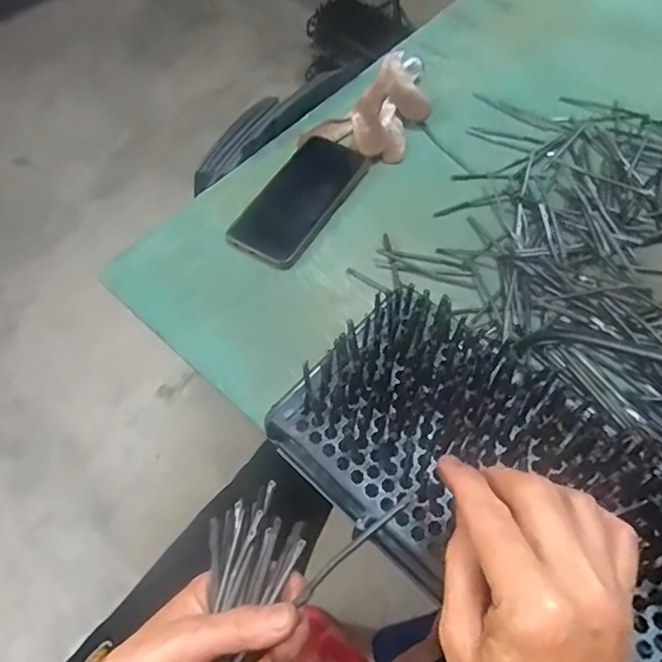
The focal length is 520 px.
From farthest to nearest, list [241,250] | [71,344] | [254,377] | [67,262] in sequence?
1. [67,262]
2. [71,344]
3. [241,250]
4. [254,377]

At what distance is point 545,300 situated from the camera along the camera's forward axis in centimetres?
45.9

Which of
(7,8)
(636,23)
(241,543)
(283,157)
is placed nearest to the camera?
(241,543)

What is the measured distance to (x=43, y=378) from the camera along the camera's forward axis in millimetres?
1170

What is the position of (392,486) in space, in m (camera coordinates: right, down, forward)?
(0.036, 0.092, 0.311)

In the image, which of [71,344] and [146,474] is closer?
[146,474]

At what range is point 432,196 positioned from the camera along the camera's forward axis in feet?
1.74

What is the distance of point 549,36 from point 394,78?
24.6 centimetres

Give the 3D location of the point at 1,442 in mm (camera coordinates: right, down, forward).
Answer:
(-703, 238, 1116)

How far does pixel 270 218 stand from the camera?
1.704 ft

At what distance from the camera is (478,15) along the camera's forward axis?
69.0 centimetres

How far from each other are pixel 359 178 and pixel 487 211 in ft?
0.44

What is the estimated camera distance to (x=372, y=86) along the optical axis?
60.1 cm

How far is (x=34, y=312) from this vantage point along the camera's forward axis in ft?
4.22

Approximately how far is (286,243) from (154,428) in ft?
2.36

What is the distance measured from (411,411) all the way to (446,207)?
269 millimetres

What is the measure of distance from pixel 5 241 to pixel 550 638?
1.60m

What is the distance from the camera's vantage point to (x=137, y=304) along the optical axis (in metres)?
0.49

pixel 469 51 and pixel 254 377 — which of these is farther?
pixel 469 51

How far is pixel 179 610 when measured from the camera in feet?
0.96

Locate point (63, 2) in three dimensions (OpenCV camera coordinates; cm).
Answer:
(-93.8, -115.5, 184.0)

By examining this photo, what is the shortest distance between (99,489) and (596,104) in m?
1.02

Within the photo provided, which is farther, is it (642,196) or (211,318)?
(642,196)
